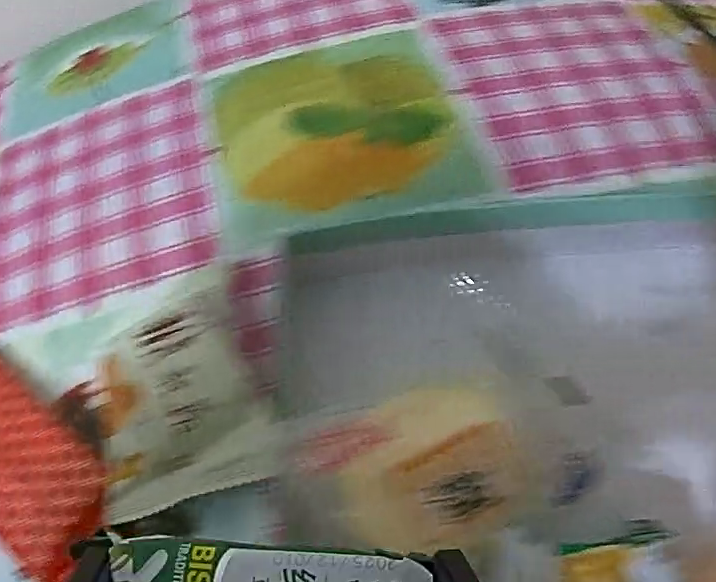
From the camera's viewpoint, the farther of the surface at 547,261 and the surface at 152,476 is the surface at 547,261.
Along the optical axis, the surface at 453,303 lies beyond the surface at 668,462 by 3.6 cm.
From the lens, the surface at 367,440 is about 15.6 cm away.
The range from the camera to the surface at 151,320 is 22.1 cm.
